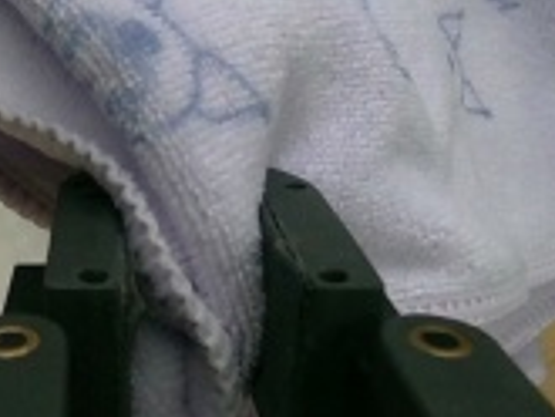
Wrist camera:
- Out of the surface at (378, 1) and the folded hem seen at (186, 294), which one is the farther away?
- The surface at (378, 1)
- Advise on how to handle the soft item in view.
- Pinch the cloth firmly near its stitched edge and lift it slowly so it doesn't slip or snag.
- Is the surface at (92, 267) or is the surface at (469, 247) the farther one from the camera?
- The surface at (469, 247)
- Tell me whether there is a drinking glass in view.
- No, there isn't.
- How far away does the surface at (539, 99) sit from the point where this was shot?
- 192 millimeters
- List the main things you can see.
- White cloth with blue markings, dark gripper jaws
